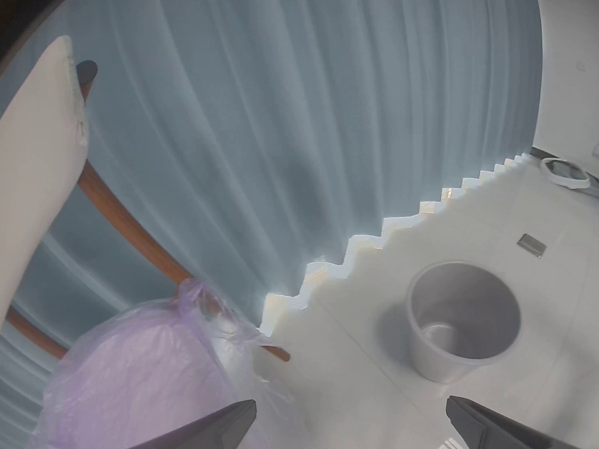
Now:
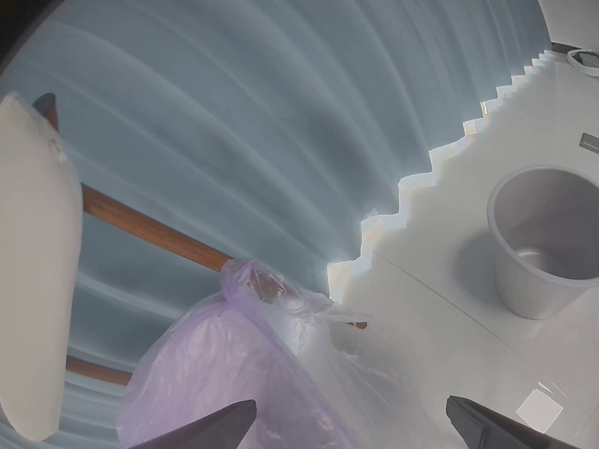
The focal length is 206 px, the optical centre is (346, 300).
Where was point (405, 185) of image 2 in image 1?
[354, 242]
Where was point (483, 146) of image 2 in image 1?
[433, 226]
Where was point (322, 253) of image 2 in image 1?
[266, 283]
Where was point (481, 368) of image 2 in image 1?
[384, 416]
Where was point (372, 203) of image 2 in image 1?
[321, 250]
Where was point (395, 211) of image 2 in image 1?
[340, 262]
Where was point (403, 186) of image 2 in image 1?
[352, 242]
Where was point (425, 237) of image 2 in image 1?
[359, 293]
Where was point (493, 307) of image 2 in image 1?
[403, 365]
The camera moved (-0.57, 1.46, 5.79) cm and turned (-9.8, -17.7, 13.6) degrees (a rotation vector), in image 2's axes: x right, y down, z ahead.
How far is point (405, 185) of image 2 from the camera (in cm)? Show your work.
Match in image 1: (354, 242)
Lens distortion: too large to triangulate
Estimated depth ≈ 67.5 cm
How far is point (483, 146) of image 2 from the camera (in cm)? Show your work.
Match in image 1: (433, 226)
Lens distortion: too large to triangulate
Estimated depth ≈ 55.5 cm
